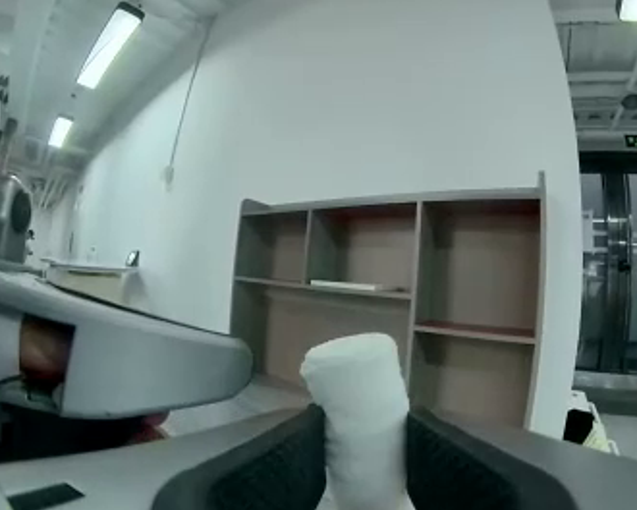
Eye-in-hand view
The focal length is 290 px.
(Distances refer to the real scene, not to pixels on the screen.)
Next, the distance between the spot at pixel (x=307, y=167) and the spot at pixel (x=138, y=275). Roughly is fine.
151 cm

300 cm — is the spot at pixel (x=305, y=95) closer than that to the camera?
Yes

Measure the spot at pixel (x=305, y=95) to the spot at pixel (x=249, y=136), straight line. Roughly is fine.
32 cm

Work out how far the spot at pixel (x=307, y=167) is from the camera's viewpoint. Roughly is fine.
100 cm

How far into the scene is the spot at pixel (x=278, y=184), counting from the camera? Roughly is fine.
108 cm

Depth ordering question: the spot at pixel (x=138, y=275) in front of the spot at pixel (x=249, y=136) relative to the camera?
No

